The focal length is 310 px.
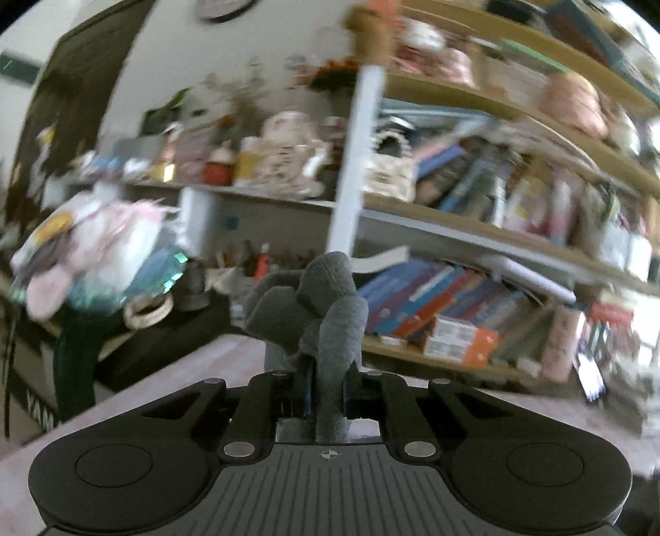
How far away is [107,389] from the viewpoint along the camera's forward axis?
0.337m

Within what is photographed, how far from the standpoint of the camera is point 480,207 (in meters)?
0.603

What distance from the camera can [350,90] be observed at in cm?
72.8

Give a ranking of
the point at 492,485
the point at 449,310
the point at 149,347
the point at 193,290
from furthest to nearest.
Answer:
1. the point at 449,310
2. the point at 193,290
3. the point at 149,347
4. the point at 492,485

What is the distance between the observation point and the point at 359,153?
54.5 cm

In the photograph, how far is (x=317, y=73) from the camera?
67.8 centimetres

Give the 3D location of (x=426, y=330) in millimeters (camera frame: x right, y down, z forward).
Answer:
(203, 98, 631)

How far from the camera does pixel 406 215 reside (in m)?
0.642

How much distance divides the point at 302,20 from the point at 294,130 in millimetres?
654

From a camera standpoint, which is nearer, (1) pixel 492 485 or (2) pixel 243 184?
(1) pixel 492 485

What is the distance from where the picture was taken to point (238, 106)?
689 mm

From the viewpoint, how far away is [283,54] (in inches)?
31.60

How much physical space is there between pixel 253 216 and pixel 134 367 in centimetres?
63.2

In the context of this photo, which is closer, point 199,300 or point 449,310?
point 199,300

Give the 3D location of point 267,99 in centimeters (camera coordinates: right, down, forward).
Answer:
(-17.6, -50.8, 72.5)

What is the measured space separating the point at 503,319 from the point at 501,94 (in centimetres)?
55.5

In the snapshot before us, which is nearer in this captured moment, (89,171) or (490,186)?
(490,186)

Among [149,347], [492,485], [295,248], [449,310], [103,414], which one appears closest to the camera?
[492,485]

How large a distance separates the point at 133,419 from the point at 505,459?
0.293 ft

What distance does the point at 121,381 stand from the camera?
0.343m

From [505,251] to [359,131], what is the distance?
43.6 centimetres

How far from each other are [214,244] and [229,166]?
28.8 centimetres

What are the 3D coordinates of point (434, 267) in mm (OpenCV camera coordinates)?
(222, -38, 639)
